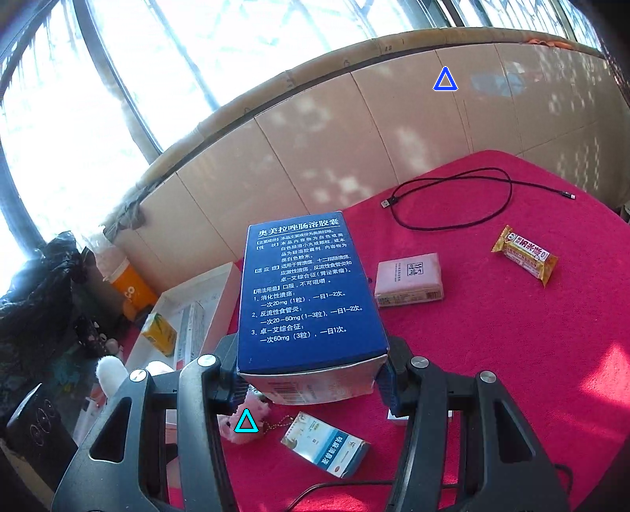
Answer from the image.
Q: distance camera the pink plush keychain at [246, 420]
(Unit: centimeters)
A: 19.2
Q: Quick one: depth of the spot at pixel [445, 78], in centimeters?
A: 33.7
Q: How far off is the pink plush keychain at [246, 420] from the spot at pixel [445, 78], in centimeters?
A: 63.6
